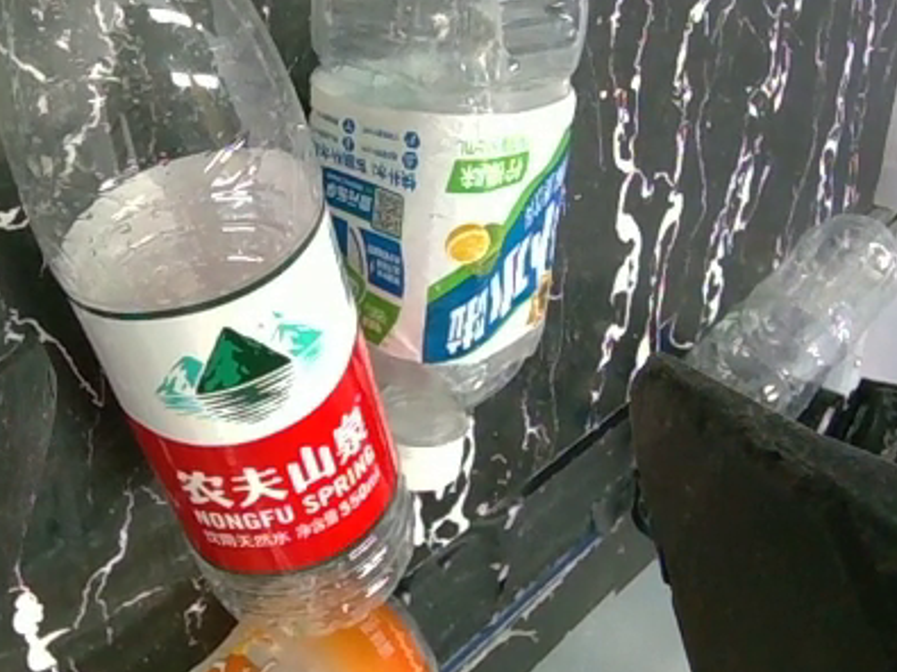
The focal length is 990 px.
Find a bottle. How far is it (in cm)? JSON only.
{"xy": [148, 105], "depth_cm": 18.0}
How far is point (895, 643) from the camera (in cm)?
7.5
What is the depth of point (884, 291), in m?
0.580
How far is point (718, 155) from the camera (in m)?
0.508
